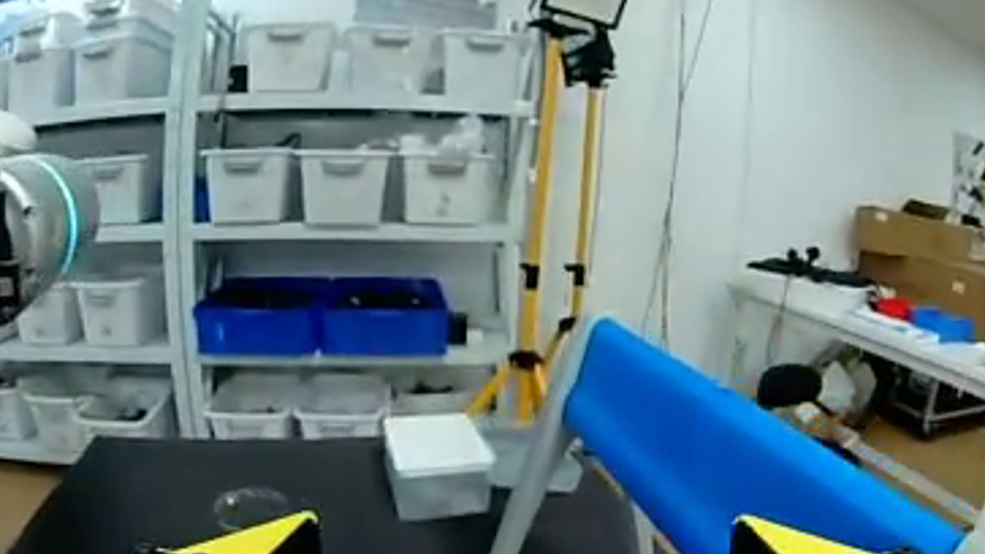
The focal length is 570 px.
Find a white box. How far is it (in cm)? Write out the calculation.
Pixel: (438, 454)
Opposite edges: (387, 469), (493, 464)
Size in pixels = sqrt((493 - 387)^2 + (469 - 464)^2) = 106 px
Actual size: about 11.0 cm
Depth = focal length * actual size / size in pixels = 570 * 11.0 / 106 = 59.2 cm
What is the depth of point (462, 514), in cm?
59.0
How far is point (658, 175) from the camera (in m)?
2.548
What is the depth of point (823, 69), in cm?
270.7
